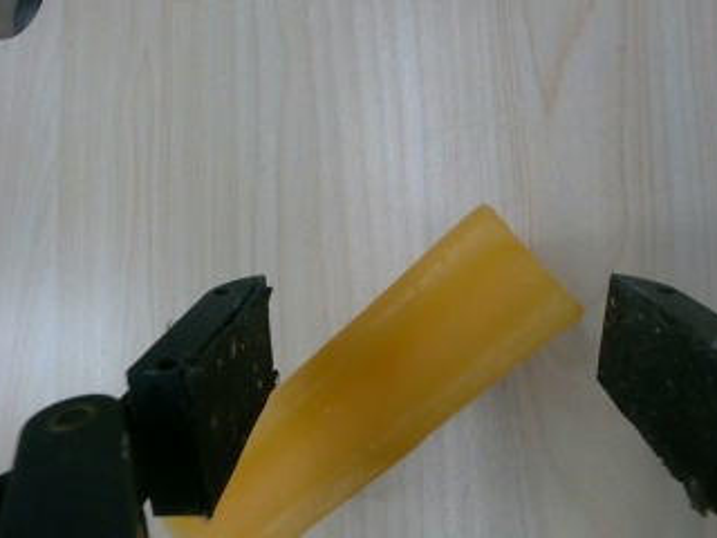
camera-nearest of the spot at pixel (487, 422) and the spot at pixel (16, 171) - the spot at pixel (487, 422)
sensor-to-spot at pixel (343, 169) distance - 7.3 inches
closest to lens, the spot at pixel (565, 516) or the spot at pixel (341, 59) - the spot at pixel (565, 516)
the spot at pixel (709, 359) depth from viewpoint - 2.6 inches
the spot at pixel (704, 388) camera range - 2.6 inches
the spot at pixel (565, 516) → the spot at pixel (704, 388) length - 3.9 inches
